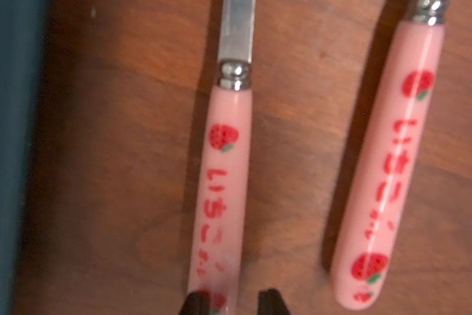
Tell me how far the end effector's fingertips are from the pink-handled fork @ (222, 199). Reply in plain English. Answer: The Euclidean distance from the gripper fingertips to the pink-handled fork @ (222, 199) is 31 mm.
Tell me how far the end effector's fingertips are from the matching spoon @ (230, 165). Reply in plain English. Answer: The Euclidean distance from the gripper fingertips to the matching spoon @ (230, 165) is 40 mm.
